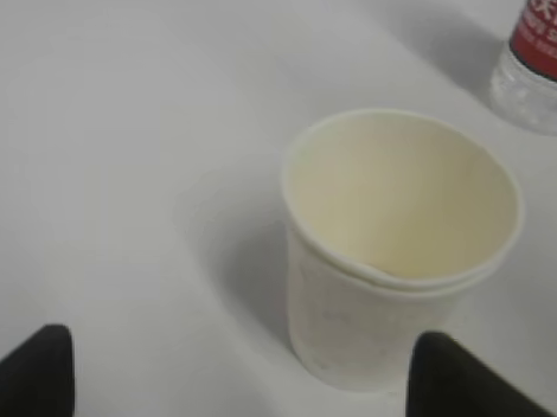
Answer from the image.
### With 10 centimetres more along my pointing direction, would I still be short of the bottle at <552, 82>? Format: JSON
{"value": true}

### The cup at <371, 167> within 5 centimetres of the fingers' ends? Format: JSON
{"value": false}

### Before grasping the bottle at <552, 82>, does the gripper need to go left? Format: JSON
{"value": false}

